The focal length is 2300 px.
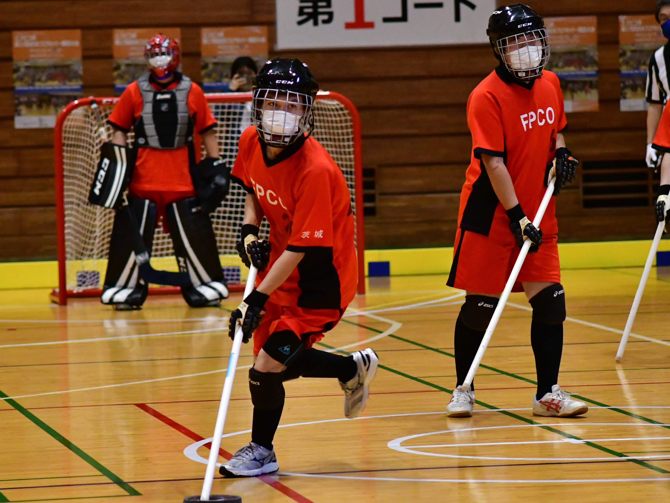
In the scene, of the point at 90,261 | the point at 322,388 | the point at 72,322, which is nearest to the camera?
the point at 322,388

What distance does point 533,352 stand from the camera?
11.1 metres

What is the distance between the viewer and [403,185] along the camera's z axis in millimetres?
22021

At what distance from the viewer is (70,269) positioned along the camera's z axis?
18.6 meters

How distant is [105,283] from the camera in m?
16.8

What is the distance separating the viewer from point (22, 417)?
31.9 feet

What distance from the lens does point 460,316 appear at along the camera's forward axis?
9.80 metres

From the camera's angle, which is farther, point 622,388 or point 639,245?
point 639,245

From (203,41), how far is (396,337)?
816cm

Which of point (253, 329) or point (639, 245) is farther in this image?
point (639, 245)

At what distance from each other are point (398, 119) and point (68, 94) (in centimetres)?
315

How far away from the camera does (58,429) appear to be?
9.25 metres

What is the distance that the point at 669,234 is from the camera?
22.0 m

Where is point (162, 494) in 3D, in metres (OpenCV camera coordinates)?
(-0.55, 0.77, 7.31)

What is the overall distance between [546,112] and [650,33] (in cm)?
1302

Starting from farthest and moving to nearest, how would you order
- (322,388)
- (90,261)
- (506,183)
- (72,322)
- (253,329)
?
(90,261)
(72,322)
(322,388)
(506,183)
(253,329)

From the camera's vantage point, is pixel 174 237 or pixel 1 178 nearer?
pixel 174 237

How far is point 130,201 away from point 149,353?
12.4ft

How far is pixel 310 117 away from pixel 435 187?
14.3m

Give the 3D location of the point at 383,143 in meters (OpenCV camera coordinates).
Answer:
(0.47, -1.03, 21.97)

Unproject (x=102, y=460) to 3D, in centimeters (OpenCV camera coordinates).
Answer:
(-83, 75, 824)

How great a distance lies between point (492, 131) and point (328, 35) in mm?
12313

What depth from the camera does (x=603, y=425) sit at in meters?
8.97
